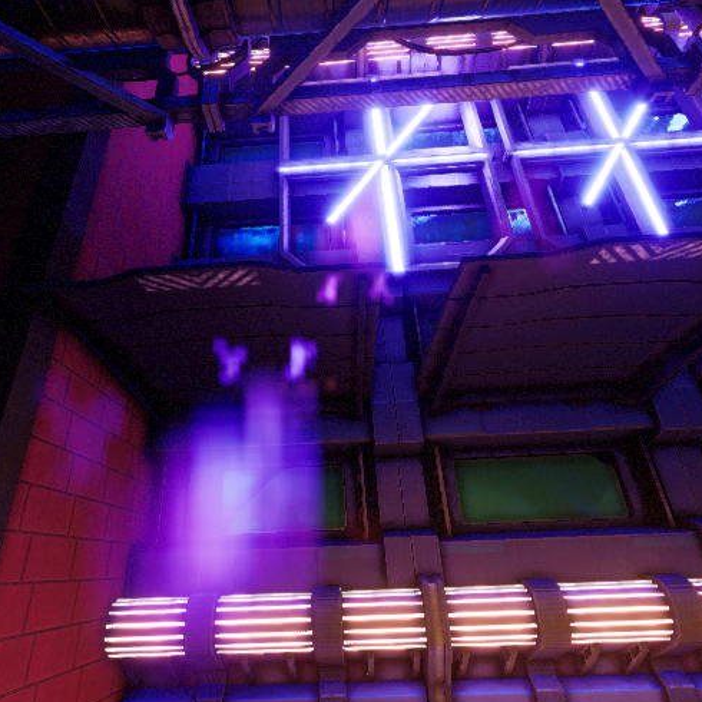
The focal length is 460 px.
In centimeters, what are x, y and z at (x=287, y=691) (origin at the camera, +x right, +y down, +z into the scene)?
(-101, 514, 730)

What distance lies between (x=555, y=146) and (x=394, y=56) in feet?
17.3

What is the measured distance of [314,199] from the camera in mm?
11010

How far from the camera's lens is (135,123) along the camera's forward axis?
4.59 metres

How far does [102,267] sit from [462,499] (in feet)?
24.3

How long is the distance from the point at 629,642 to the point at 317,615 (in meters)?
4.49

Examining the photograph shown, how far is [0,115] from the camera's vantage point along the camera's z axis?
4450 millimetres

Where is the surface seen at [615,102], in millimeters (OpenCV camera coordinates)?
(7182, -6845, 12680)

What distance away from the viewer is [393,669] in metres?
7.52

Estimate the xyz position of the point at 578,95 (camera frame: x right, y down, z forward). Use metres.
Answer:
(5.79, -6.61, 11.82)

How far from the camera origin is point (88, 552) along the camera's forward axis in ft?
20.7

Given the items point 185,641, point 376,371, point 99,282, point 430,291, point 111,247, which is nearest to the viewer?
point 99,282

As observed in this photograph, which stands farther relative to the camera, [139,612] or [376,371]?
[376,371]

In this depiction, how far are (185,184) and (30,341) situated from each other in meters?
7.36

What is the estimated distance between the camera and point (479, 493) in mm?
8846

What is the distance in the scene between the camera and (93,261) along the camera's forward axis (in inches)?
260

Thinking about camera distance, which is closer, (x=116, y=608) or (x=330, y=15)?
(x=330, y=15)

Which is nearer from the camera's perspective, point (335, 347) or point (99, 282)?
point (99, 282)

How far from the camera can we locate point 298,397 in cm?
846

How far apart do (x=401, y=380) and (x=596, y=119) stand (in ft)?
27.4

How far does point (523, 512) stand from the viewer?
8.74m

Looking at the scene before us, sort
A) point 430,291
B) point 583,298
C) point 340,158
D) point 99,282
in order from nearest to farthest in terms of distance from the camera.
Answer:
point 99,282, point 583,298, point 430,291, point 340,158

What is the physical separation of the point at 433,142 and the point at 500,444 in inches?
332
